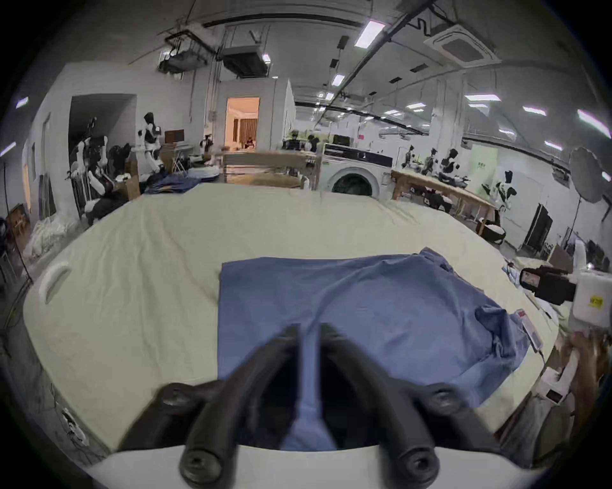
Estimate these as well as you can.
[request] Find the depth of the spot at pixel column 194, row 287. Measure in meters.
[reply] Roughly 0.288 meters.
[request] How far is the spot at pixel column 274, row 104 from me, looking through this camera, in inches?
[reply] It's roughly 184.2 inches from the lens.
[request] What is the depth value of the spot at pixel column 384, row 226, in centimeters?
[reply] It's about 64.4 centimeters away.
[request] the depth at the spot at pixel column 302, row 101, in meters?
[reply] Somewhere near 6.336 meters.
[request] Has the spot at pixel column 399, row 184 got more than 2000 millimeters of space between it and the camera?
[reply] Nope
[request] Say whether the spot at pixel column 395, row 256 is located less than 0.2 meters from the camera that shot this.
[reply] Nope
